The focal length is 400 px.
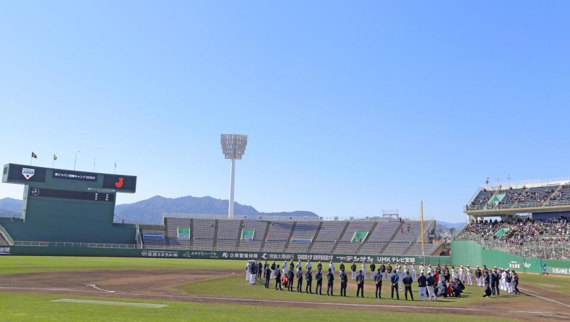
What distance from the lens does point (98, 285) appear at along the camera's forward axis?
2648 cm

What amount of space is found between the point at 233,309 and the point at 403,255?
50.3 metres

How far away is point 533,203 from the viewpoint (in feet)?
207

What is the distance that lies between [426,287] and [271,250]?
171 ft

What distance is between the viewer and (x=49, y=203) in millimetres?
68250

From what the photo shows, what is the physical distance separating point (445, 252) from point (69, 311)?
63174 mm

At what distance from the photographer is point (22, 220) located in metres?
67.3

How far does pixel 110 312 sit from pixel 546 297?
25619 millimetres

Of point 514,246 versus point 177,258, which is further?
point 177,258

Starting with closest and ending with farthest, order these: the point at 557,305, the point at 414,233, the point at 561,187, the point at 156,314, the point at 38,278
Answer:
the point at 156,314 → the point at 557,305 → the point at 38,278 → the point at 561,187 → the point at 414,233

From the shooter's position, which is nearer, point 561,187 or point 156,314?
point 156,314

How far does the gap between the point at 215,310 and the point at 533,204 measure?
204 ft

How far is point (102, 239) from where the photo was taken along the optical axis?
7119cm

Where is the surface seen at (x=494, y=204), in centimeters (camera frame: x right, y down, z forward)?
(3600, 756, 6894)

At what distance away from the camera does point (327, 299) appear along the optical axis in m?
23.0

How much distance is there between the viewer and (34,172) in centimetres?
6731

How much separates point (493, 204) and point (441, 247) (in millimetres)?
12032

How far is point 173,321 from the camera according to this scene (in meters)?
14.2

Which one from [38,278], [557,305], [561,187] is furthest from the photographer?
[561,187]

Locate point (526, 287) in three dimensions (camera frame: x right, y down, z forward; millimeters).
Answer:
(18829, 9912, 31266)

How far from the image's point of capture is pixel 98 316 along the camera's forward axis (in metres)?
14.8

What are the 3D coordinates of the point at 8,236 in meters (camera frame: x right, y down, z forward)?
(-44.27, 12.17, 64.19)

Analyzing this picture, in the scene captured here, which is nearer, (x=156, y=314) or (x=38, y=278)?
(x=156, y=314)
